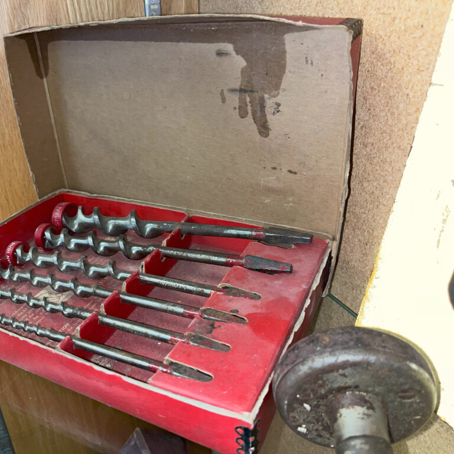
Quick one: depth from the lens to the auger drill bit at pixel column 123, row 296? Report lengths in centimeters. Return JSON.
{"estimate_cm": 42.6}
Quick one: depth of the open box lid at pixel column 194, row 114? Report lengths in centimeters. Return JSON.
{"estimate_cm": 47.5}
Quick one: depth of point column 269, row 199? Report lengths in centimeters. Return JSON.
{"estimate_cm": 46.7}
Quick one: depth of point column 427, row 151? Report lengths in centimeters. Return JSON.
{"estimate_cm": 34.0}
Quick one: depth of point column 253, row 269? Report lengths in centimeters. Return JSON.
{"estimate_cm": 42.3}
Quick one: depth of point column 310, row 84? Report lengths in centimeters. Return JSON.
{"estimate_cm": 40.7}
